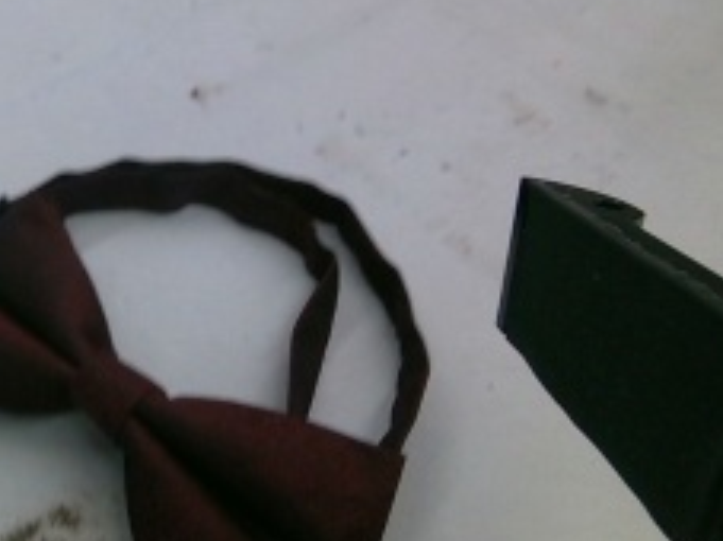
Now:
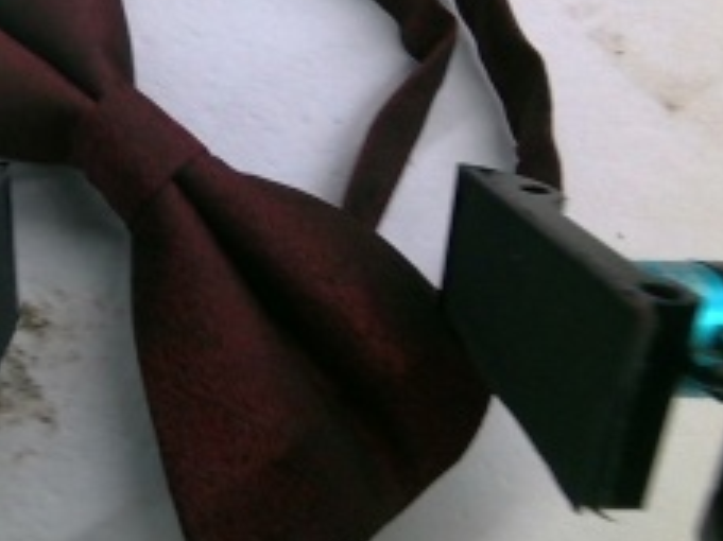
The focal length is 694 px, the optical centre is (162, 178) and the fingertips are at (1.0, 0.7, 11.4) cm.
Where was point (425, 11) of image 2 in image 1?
[314, 249]
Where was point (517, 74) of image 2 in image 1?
[386, 283]
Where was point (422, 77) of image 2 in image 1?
[320, 295]
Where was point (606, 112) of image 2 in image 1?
[464, 296]
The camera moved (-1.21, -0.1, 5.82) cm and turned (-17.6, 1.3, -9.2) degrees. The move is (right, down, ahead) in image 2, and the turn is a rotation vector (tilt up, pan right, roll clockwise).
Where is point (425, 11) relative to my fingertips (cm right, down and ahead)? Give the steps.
Same point in image 1: (314, 249)
Lens distortion: small
With the camera's turn undone = (314, 249) rotated by (17.6, -1.3, 9.2) degrees = (303, 57)
Disparity in x = 303 - 425 = -122 px
Pixels from centre = 303 - 162 = 141 px
Depth = (focal length * move right - pixels from centre * move ahead) / disparity = (694 * (-1.21) - 141 * 5.82) / (-122) = (-839.74 - 820.62) / (-122) = -1660.36 / (-122) = 13.6 cm
Right of the camera = (x - centre x) * depth / focal length = (425 - 162) * 13.6 / 694 = 5.2 cm
Down from the camera = (y - centre y) * depth / focal length = (11 - 178) * 13.6 / 694 = -3.3 cm
From the fingertips = (right, down, depth) - fingertips = (5.2, -3.3, 13.6) - (1.0, 0.7, 11.4) = (4.2, -4.0, 2.2) cm
Between the fingers? no
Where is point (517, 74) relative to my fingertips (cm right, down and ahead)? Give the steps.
Same point in image 1: (386, 283)
Lens distortion: small
With the camera's turn undone = (386, 283) rotated by (17.6, -1.3, 9.2) degrees = (365, 102)
Disparity in x = 365 - 517 = -152 px
Pixels from centre = 365 - 162 = 203 px
Depth = (focal length * move right - pixels from centre * move ahead) / disparity = (694 * (-1.21) - 203 * 5.82) / (-152) = (-839.74 - 1181.46) / (-152) = -2021.2 / (-152) = 13.3 cm
Right of the camera = (x - centre x) * depth / focal length = (517 - 162) * 13.3 / 694 = 6.8 cm
Down from the camera = (y - centre y) * depth / focal length = (74 - 178) * 13.3 / 694 = -2.0 cm
From the fingertips = (right, down, depth) - fingertips = (6.8, -2.0, 13.3) - (1.0, 0.7, 11.4) = (5.8, -2.7, 1.9) cm
Between the fingers? no
